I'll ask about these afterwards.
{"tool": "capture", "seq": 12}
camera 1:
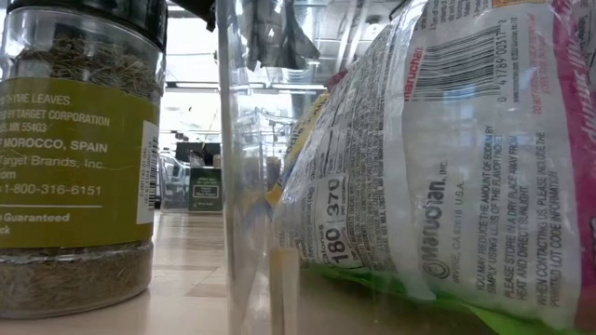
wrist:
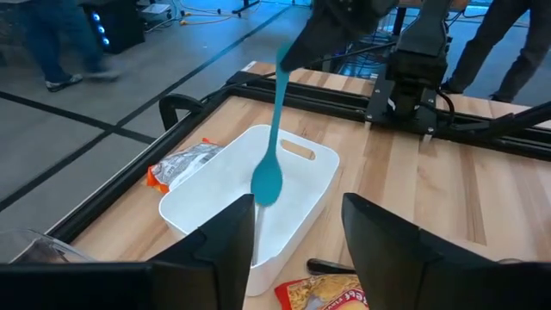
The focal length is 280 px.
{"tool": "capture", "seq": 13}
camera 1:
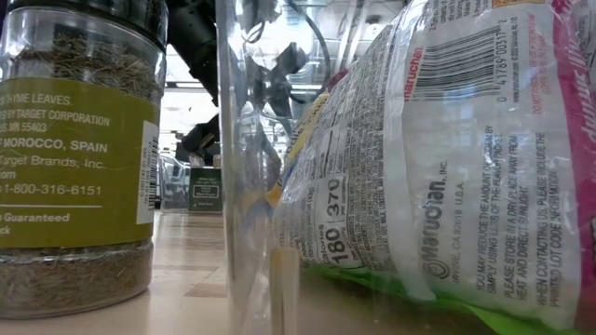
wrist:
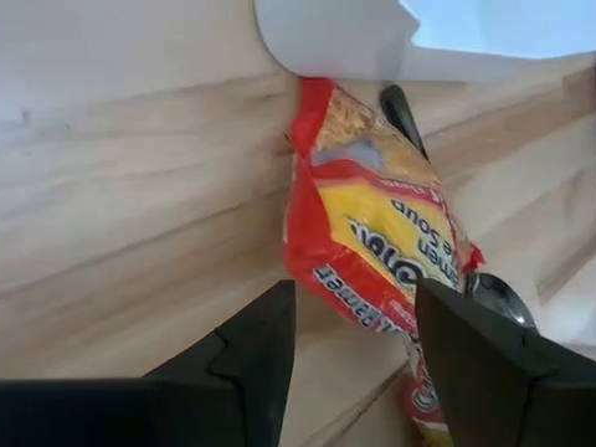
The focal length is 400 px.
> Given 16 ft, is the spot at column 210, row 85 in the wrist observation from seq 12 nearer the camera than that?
Yes.
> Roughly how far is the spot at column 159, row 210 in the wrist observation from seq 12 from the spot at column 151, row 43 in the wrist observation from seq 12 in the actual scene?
12.1 ft.
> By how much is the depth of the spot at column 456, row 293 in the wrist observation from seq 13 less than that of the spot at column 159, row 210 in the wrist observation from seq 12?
0.7 ft.
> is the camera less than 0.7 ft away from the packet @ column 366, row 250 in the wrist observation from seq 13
Yes.
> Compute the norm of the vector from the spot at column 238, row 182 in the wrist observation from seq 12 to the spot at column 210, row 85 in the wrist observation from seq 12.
7.5 ft.
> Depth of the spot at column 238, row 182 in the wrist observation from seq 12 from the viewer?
1.4 ft.
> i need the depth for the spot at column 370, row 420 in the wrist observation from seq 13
0.7 ft.
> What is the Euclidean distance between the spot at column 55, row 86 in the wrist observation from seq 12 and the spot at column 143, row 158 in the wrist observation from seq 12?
9.2 ft.
